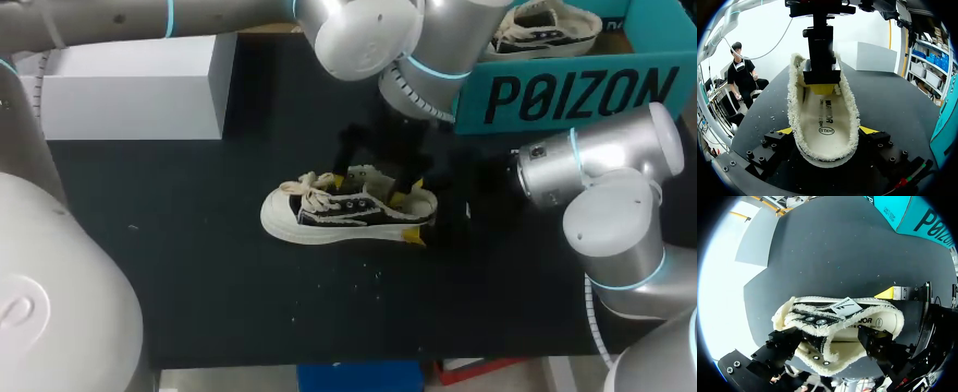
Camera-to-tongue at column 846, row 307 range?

approx. 11.5 cm

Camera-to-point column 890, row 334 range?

approx. 6.3 cm

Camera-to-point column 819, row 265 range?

approx. 17.9 cm

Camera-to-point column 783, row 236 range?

approx. 21.5 cm

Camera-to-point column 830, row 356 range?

approx. 8.6 cm

